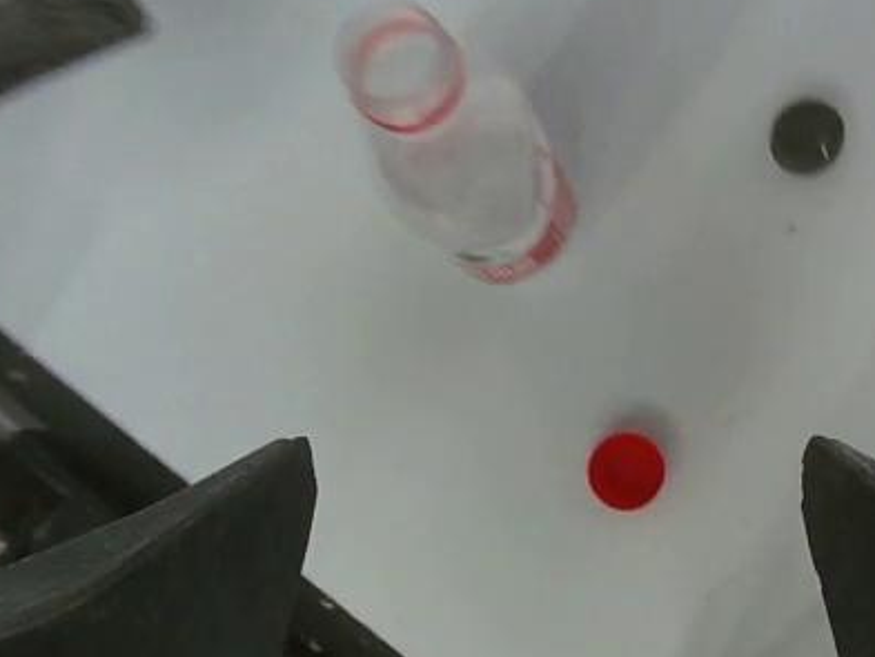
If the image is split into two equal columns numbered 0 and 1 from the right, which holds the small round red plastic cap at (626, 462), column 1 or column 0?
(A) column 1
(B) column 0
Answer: (B) column 0
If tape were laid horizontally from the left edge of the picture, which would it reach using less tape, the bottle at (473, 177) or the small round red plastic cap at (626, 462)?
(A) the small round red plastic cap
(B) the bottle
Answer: (B) the bottle
